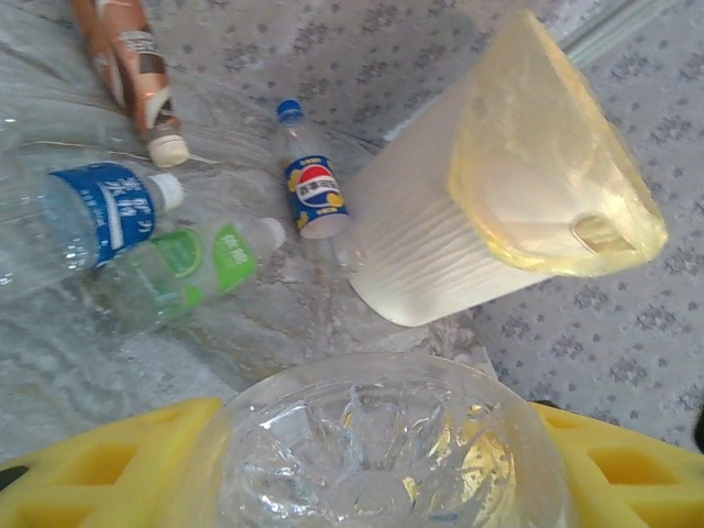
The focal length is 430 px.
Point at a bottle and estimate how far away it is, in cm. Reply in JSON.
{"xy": [321, 217], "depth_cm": 46.0}
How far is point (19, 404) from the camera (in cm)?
25.4
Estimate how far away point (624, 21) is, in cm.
62.6
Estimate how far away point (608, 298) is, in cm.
64.0
